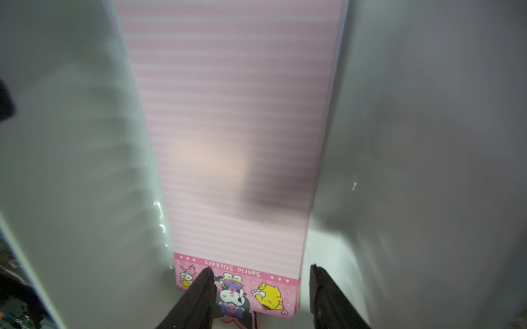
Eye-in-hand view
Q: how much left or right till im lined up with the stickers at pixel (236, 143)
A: Left: 1.4 centimeters
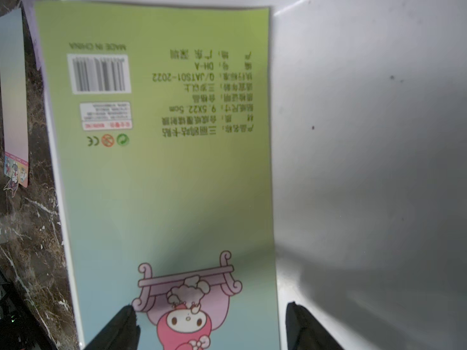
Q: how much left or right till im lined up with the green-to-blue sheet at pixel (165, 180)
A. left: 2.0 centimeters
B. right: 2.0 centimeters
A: A
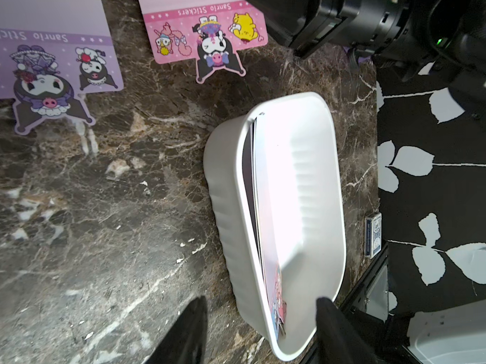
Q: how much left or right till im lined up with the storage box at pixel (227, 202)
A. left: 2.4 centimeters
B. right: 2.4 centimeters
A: A
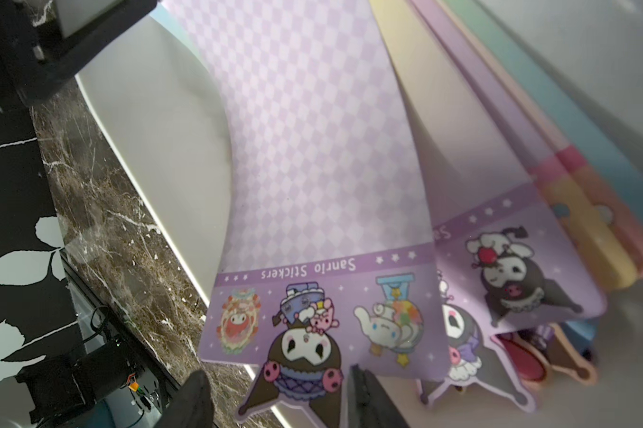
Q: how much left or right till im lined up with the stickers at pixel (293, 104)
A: Right: 0.7 centimeters
